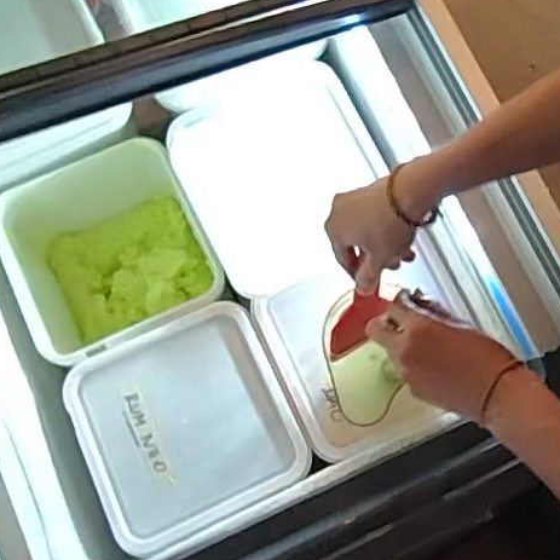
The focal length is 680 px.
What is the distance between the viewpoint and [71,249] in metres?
0.99

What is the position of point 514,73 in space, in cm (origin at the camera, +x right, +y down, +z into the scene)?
(54.3, -47.4, 153.8)

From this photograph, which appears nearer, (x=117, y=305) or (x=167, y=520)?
(x=167, y=520)

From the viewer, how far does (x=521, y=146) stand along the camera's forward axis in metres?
0.43

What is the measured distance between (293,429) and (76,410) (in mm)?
247

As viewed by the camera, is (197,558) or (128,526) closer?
(197,558)

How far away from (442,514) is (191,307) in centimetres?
38.8

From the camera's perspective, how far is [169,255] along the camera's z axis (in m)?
0.96

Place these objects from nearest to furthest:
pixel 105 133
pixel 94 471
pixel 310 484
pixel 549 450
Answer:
1. pixel 549 450
2. pixel 310 484
3. pixel 94 471
4. pixel 105 133

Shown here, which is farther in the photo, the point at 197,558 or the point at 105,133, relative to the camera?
the point at 105,133

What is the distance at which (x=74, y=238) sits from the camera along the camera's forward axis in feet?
3.25

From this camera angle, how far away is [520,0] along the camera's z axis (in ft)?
5.32

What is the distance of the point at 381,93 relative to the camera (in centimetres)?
79.8

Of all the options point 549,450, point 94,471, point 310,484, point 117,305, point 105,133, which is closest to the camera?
point 549,450

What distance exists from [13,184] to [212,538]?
1.597 feet

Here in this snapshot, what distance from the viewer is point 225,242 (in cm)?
80.1

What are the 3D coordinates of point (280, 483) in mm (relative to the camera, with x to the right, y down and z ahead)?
(2, 226, 743)

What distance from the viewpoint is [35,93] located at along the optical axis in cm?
61.7

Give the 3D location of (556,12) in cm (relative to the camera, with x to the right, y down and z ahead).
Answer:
(67.2, -64.3, 161.1)

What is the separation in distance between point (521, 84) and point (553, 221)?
3.358ft

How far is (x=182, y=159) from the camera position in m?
0.82

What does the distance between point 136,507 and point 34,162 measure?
42.4cm

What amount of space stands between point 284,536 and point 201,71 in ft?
1.45
